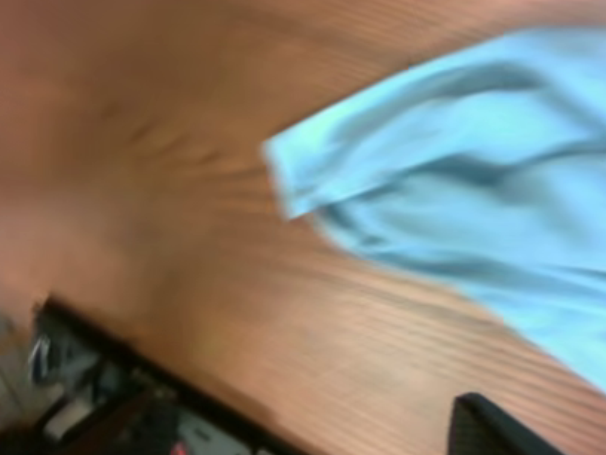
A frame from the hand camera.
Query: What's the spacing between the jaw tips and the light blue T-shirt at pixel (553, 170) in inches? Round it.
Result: Approximately 8 inches.
